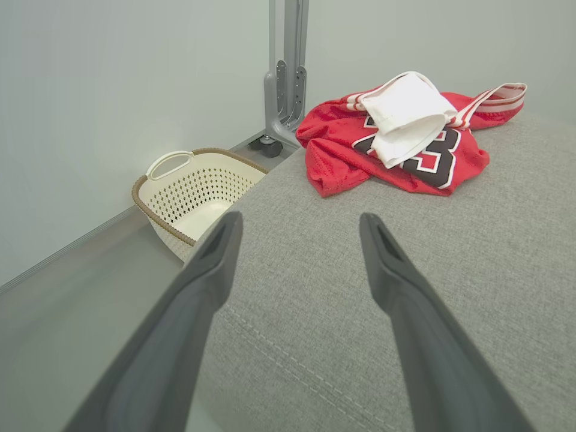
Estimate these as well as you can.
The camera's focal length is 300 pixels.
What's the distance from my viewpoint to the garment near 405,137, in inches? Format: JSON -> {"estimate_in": 10.0}
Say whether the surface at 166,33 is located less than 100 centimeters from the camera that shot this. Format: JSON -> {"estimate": true}
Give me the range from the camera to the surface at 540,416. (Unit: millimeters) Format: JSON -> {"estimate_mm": 149}
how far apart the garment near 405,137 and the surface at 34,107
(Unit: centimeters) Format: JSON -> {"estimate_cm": 51.5}
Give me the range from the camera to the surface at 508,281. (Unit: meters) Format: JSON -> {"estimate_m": 0.196}
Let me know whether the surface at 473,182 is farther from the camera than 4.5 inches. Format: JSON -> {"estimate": true}
